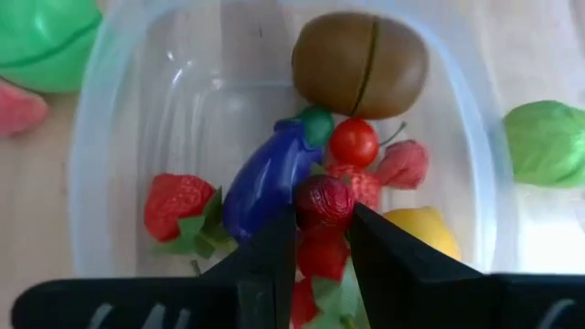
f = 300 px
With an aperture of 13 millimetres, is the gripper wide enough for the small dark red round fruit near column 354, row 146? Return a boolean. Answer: False
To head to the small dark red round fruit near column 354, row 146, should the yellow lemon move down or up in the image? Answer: up
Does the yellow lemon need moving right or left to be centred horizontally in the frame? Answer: left
